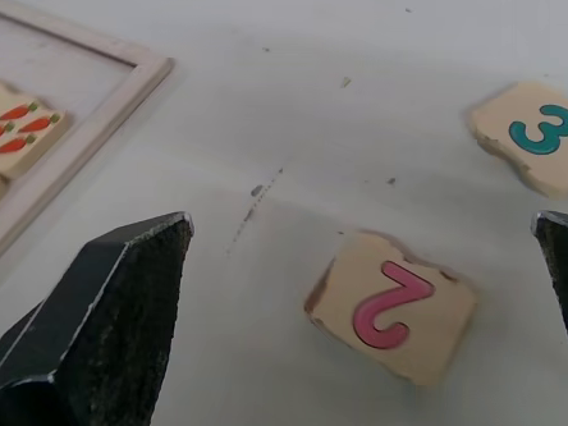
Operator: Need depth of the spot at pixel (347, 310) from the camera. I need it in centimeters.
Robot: That's 12.4 centimeters.
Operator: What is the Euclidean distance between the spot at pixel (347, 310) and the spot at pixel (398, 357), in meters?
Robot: Somewhere around 0.017 meters.
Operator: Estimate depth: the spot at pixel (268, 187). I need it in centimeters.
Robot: Somewhere near 14.9 centimeters.
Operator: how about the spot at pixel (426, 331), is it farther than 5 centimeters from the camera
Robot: Yes.
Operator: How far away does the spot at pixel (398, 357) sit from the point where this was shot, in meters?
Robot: Around 0.115 meters.
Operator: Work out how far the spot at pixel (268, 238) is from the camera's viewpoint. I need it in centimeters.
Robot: 14.0 centimeters.
